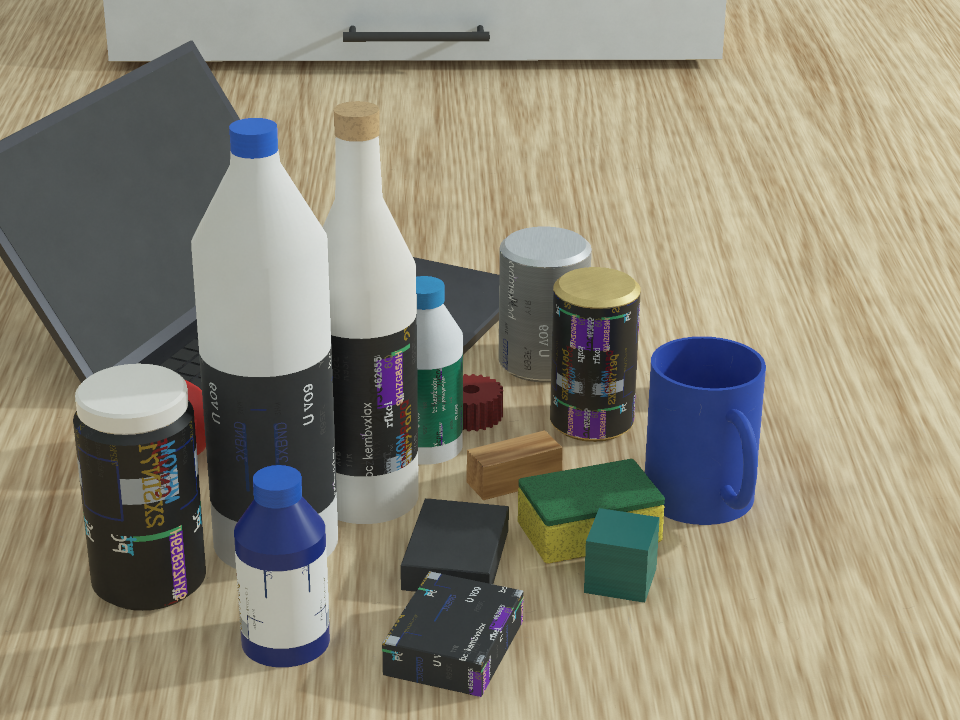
Going by depth from the camera, is the box at x=453, y=633 the nearer one relative to the block at x=511, y=463? Format: JSON

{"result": true}

Depth to the point at x=653, y=421, please. In centimetres, please. Format: JSON

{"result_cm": 133}

Along the camera's depth axis, how much farther is the point at x=182, y=238 than the point at x=306, y=544? In centimetres, please. Format: JSON

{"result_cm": 46}

Which of the two, the point at x=756, y=463 or the point at x=105, y=142, is further from the camera? Format: JSON

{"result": "point at x=105, y=142"}

Any idea how far the box at x=453, y=633 is from the can at x=594, y=353? In centimetres, please. Format: JSON

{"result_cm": 30}

Of the point at x=640, y=499 and the point at x=61, y=259, which is a longer way from the camera? Format: JSON

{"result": "point at x=61, y=259"}

Depth reading at the can at x=594, y=353? In centimetres, please. Format: JSON

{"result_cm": 140}

The sponge at x=577, y=502 and the point at x=105, y=142: distance? In centimetres, please. Format: JSON

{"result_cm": 56}

